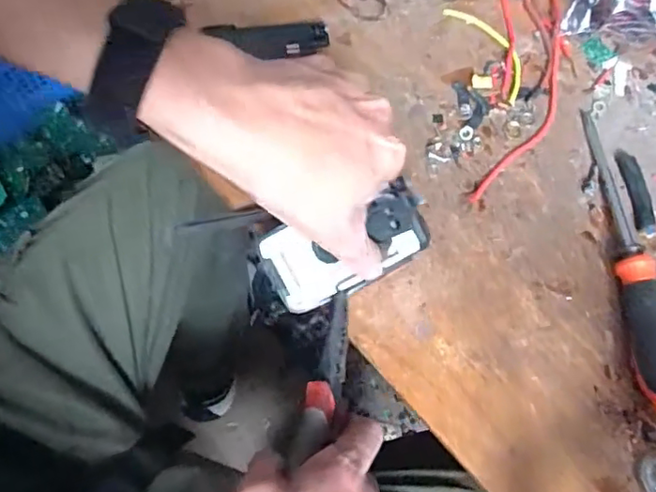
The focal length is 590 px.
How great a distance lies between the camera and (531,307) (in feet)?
1.221

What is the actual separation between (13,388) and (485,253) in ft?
1.290

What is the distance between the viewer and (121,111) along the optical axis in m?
1.104

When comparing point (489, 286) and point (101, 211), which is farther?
point (101, 211)

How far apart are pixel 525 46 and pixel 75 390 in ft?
1.509

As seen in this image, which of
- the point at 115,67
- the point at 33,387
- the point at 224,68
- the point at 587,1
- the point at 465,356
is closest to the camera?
the point at 224,68

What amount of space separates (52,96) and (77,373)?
2.327ft

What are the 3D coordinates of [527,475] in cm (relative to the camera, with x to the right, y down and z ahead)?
(11.9, 13.7, 33.6)

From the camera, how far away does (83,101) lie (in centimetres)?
108.4

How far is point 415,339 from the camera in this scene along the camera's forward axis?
1.213 ft

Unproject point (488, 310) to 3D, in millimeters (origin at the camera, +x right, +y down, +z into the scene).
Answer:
(105, 42, 373)

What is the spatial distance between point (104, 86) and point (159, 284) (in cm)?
63.9

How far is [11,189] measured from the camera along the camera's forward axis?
109.6 centimetres

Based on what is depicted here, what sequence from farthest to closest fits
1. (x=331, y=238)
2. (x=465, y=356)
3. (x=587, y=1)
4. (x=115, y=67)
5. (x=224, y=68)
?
(x=115, y=67)
(x=587, y=1)
(x=465, y=356)
(x=331, y=238)
(x=224, y=68)

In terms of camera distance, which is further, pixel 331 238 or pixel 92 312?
pixel 92 312

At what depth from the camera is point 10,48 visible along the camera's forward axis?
0.249 m

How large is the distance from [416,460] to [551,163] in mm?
309

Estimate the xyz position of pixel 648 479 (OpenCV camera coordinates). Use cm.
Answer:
(19.1, 13.9, 33.1)

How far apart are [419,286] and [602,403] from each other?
5.36 inches

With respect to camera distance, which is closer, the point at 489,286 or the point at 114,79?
the point at 489,286

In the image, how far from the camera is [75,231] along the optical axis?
1.835ft

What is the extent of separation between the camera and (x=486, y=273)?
38.1 centimetres

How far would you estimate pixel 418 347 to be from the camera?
368mm
